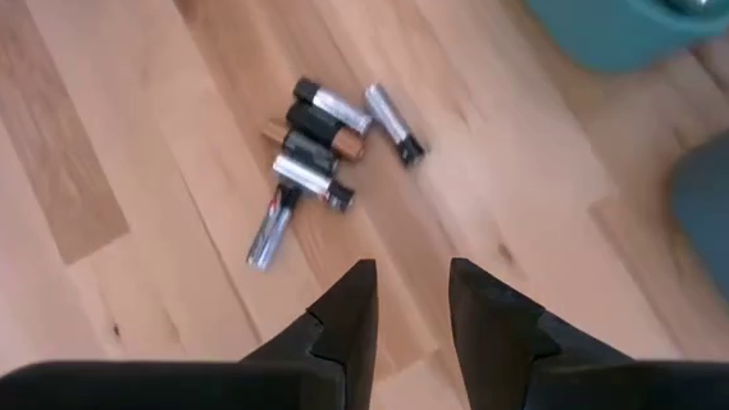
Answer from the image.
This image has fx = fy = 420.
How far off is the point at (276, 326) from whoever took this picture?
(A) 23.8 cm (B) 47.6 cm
A
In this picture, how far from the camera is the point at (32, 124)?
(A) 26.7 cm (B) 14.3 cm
A
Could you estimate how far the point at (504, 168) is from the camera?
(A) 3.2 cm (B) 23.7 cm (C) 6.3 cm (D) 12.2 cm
B
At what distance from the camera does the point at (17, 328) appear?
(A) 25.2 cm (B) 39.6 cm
A
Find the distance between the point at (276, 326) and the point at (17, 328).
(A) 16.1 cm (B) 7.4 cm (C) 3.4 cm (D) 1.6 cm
A
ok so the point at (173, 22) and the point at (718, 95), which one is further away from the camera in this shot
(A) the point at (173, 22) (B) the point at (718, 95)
A
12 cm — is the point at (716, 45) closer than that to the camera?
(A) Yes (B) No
B
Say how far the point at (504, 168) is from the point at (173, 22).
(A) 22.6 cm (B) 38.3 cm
A
